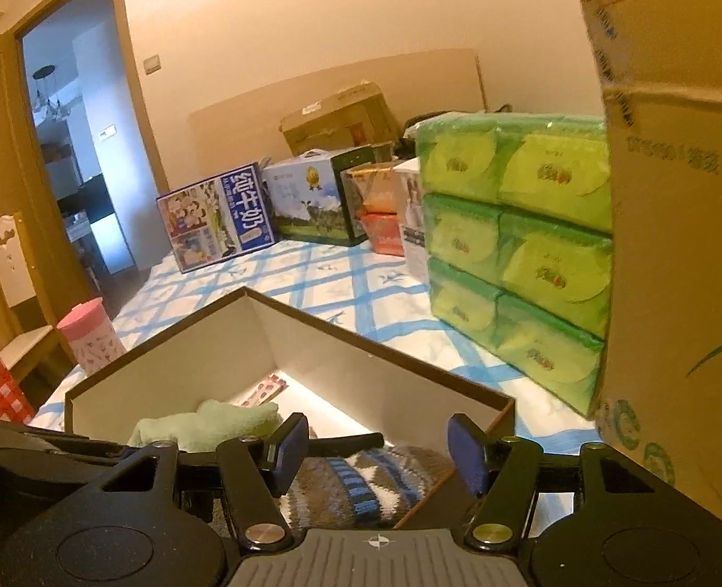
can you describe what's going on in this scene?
a gripper is held over an open box with some fabric items inside, on a table with a blue and white patterned cover. around it are several cartons, a stack of green packs and a pink-lidded cup. an open doorway on the left leads to another room.
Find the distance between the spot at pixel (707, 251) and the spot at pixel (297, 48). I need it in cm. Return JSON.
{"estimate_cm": 179.9}
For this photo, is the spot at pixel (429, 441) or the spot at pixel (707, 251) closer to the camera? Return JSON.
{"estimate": "spot at pixel (707, 251)"}
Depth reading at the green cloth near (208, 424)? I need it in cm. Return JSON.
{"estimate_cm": 32.4}
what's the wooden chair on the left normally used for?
sitting on
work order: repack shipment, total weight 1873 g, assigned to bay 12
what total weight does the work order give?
the work order gives a total weight of 1873 g.
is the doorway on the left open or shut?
open
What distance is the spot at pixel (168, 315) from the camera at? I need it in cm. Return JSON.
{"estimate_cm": 75.1}
